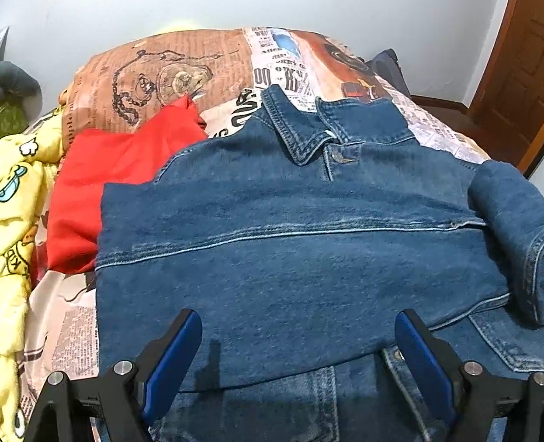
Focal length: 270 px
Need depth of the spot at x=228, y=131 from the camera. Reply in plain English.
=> The depth of the spot at x=228, y=131 is 13.7 in.
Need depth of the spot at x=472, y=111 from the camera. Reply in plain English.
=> The depth of the spot at x=472, y=111 is 62.6 in.
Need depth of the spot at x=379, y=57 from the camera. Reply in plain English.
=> The depth of the spot at x=379, y=57 is 48.9 in.
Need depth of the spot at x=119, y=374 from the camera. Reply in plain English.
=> The depth of the spot at x=119, y=374 is 2.6 in.
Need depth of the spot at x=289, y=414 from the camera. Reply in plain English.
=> The depth of the spot at x=289, y=414 is 4.6 in.
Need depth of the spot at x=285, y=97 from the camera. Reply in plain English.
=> The depth of the spot at x=285, y=97 is 11.0 in.
